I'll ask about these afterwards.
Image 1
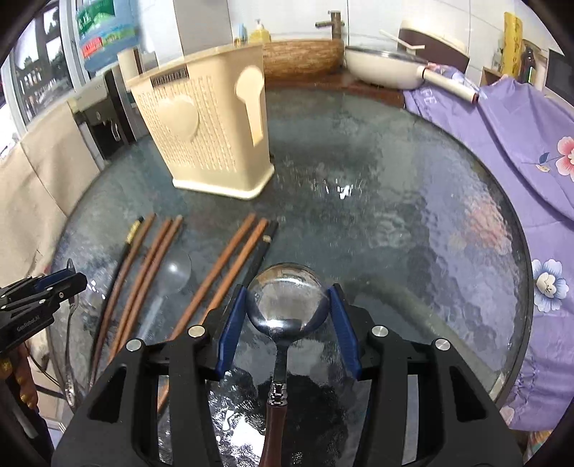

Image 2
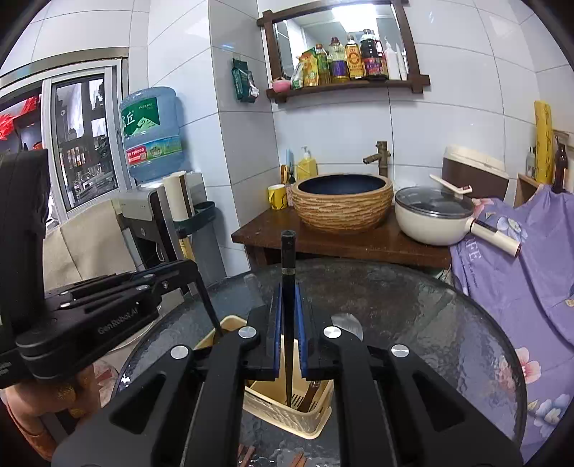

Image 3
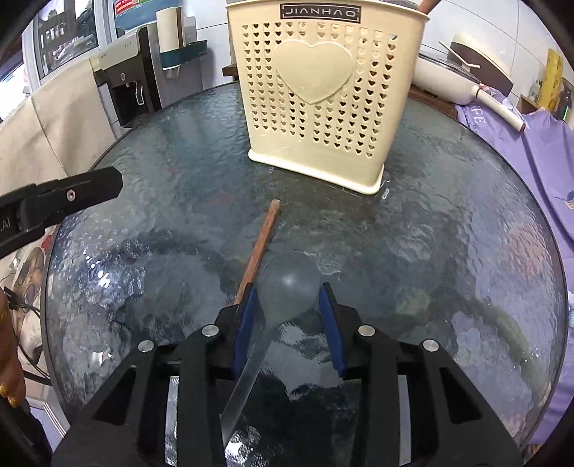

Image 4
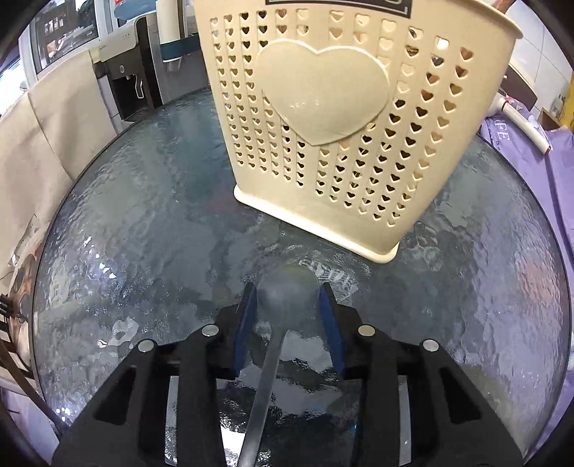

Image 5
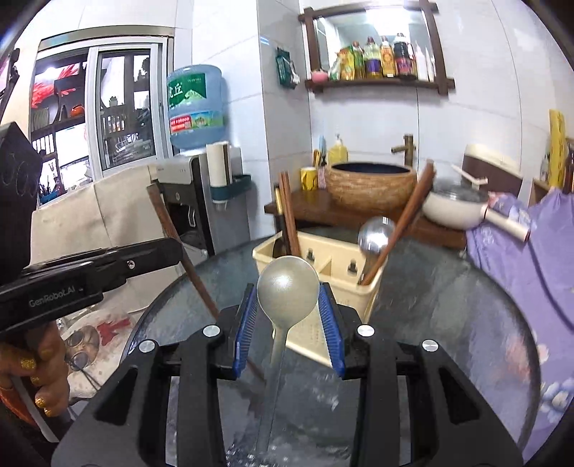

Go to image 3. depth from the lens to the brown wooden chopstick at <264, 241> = 5.8 inches
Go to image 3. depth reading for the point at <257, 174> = 7.9 inches
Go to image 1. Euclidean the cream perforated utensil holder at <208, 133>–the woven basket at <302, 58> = 23.2 inches
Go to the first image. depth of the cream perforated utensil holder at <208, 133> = 7.2 inches
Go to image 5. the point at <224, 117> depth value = 37.1 inches
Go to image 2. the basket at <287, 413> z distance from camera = 5.8 inches
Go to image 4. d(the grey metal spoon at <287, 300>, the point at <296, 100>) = 4.2 inches
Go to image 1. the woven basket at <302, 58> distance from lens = 21.1 inches
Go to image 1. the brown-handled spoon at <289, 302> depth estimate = 4.1 inches
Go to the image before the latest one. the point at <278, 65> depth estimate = 2.9 inches
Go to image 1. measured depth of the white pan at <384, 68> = 18.0 inches
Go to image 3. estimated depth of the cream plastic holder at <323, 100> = 5.4 inches
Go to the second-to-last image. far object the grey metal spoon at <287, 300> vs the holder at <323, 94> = the grey metal spoon
